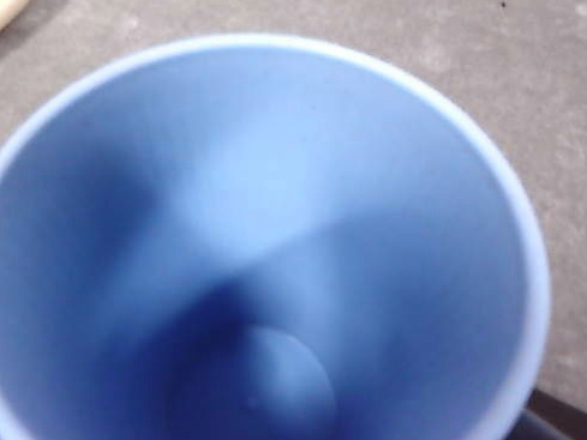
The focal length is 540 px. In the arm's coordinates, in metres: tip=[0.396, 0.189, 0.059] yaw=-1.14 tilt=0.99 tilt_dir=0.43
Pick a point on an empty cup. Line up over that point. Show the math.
Empty cup: pixel (243, 270)
Going straight down, the gripper lands at: (236, 387)
Error right in the picture: about 0.001 m
Error up in the picture: about 0.022 m
Picture right, in the arm's axes = (cos(yaw), sin(yaw)) = (cos(-1.14), sin(-1.14)) = (0.418, -0.909)
Picture up, in the arm's axes = (-sin(yaw), cos(yaw)) = (0.909, 0.418)
Move = error right * picture right + error up * picture up = 0.001 * (0.418, -0.909) + 0.022 * (0.909, 0.418) = (0.020, 0.008) m
New position = tip + move = (0.396, 0.189) + (0.020, 0.008) = (0.416, 0.197) m
Length of the move = sqrt(0.020^2 + 0.008^2) = 0.022 m
Lined up already (within 0.02 m)? 0.022 >= 0.02, so no
